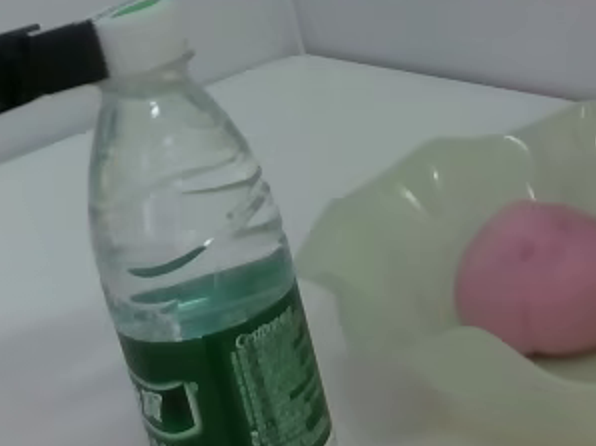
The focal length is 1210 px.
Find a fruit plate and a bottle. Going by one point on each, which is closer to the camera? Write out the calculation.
Fruit plate: pixel (405, 263), depth: about 49.8 cm
Bottle: pixel (219, 343), depth: about 36.0 cm
Depths: 36.0 < 49.8
Closer: bottle
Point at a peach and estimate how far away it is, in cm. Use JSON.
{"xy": [545, 279], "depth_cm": 44.2}
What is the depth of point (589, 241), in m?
0.448
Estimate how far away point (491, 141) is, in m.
0.544
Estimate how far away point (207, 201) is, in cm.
35.7
